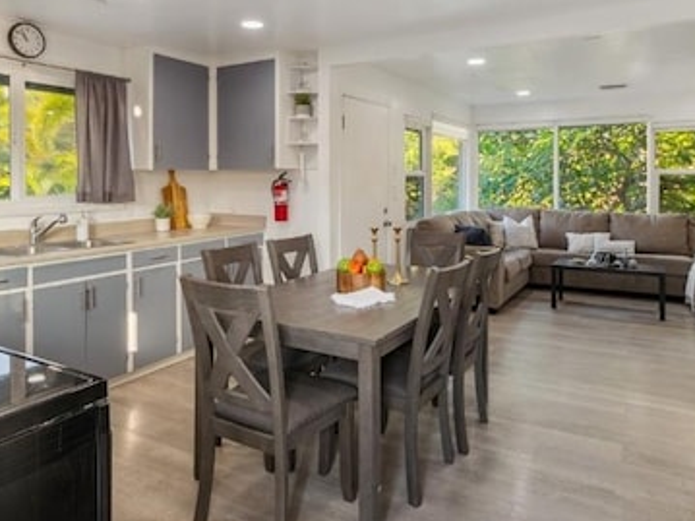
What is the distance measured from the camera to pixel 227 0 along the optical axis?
10.2 feet

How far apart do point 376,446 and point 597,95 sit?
20.2 ft

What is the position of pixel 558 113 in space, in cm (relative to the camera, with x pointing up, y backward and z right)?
(197, -726, 278)

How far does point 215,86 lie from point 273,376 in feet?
11.2

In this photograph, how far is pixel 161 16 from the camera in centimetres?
340

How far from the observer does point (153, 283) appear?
3.88 m

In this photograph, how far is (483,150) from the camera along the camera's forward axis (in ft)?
26.1

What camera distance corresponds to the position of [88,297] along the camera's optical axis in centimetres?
343

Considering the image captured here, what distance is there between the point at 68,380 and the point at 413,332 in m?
1.48

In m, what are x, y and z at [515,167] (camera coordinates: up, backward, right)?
(1.33, -7.77, 2.35)

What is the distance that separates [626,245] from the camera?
6.25 metres

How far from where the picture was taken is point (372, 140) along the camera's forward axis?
520 cm

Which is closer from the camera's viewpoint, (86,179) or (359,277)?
(359,277)

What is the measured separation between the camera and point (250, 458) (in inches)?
109

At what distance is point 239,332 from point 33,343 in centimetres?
179

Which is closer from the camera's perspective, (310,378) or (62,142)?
(310,378)

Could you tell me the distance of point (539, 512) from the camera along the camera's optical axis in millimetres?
2355

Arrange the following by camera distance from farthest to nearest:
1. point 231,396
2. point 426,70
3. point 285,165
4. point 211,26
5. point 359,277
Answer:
point 426,70 → point 285,165 → point 211,26 → point 359,277 → point 231,396

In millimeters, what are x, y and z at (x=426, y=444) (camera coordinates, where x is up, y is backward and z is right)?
(-879, -2913, 386)

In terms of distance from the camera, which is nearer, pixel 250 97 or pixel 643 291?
pixel 250 97

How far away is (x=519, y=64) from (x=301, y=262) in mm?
2941

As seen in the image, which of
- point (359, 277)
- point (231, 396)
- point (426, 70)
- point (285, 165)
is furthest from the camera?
point (426, 70)

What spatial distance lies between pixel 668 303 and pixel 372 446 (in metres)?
4.96
